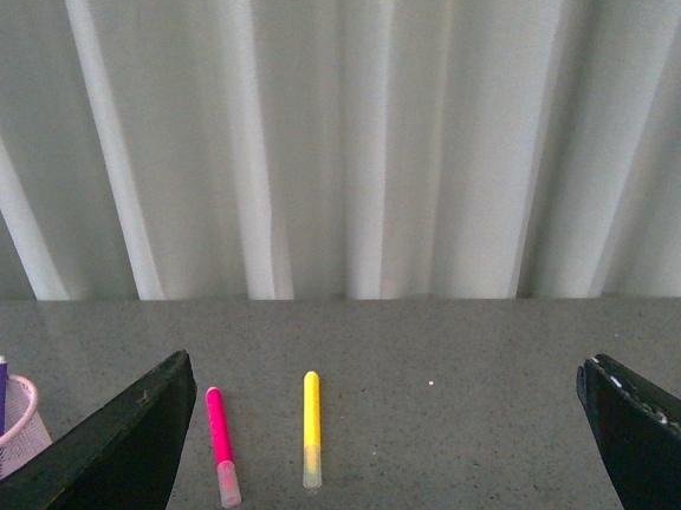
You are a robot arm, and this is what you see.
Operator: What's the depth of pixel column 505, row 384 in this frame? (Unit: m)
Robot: 0.501m or so.
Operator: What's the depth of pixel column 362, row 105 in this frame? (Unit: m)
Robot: 0.547m or so.
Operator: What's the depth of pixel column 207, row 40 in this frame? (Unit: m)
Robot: 0.540m or so.
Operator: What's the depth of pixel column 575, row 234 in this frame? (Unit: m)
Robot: 0.637m or so.
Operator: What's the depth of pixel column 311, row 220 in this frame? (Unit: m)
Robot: 0.644m or so.
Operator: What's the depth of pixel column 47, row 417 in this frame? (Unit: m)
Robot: 0.467m or so.
